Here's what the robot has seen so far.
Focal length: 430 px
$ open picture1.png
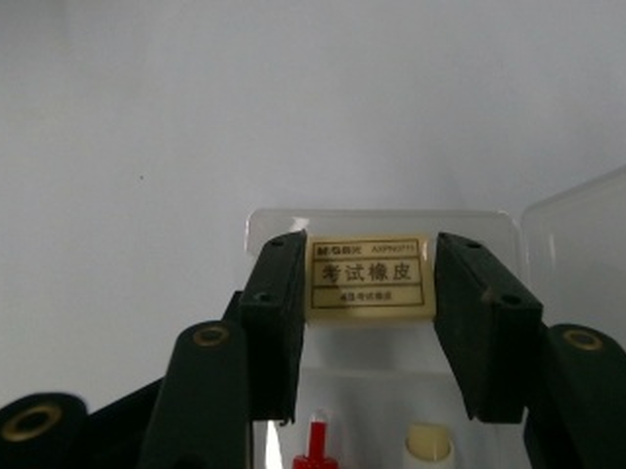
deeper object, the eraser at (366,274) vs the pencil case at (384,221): pencil case
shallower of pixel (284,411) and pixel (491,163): pixel (284,411)
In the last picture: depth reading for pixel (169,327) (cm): 13.4
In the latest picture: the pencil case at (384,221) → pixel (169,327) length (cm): 7.5
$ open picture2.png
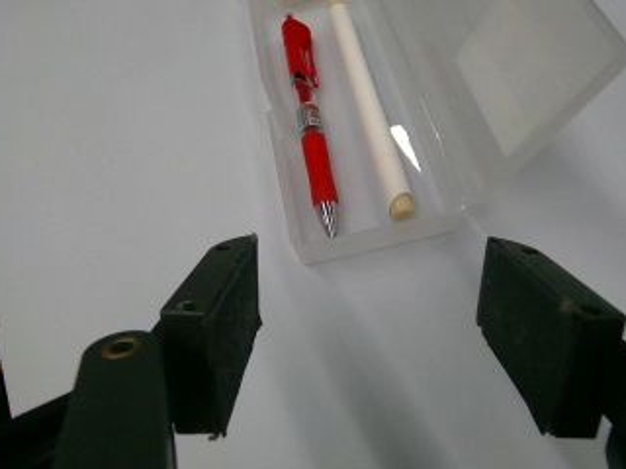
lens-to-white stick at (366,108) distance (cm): 20.5
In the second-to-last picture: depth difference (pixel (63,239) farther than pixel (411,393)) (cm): 3.0
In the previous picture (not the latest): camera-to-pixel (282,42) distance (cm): 16.3
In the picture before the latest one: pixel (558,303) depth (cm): 12.0
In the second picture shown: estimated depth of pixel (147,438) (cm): 5.1
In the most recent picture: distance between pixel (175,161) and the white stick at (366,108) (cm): 10.1
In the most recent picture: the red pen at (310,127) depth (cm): 20.3
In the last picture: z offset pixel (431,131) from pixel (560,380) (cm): 13.8
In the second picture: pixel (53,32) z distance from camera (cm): 28.5
